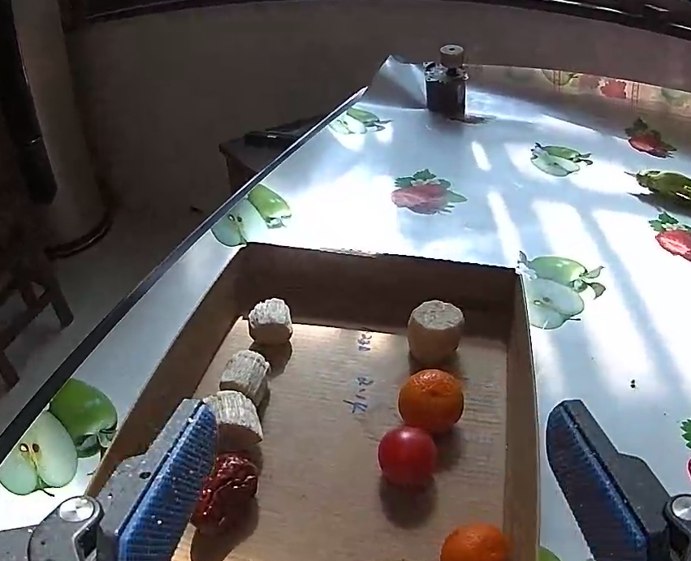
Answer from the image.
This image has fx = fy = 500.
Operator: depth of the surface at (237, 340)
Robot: ~0.340 m.
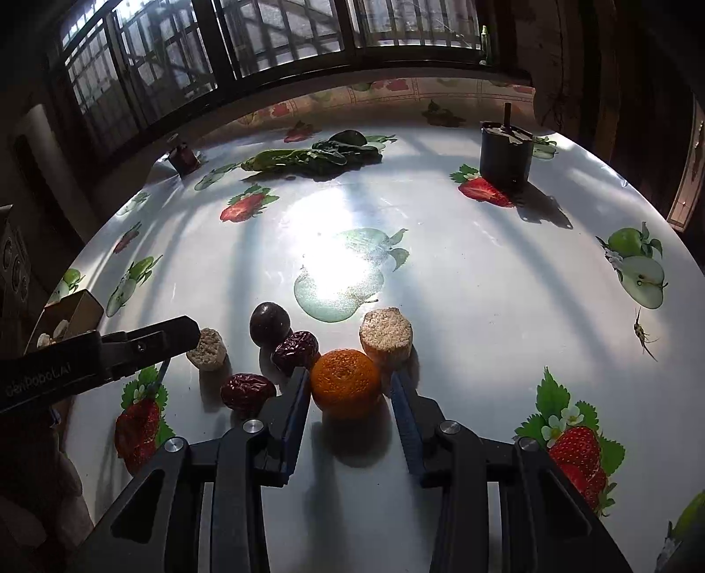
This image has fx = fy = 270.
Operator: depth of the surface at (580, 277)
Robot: ~0.146 m.
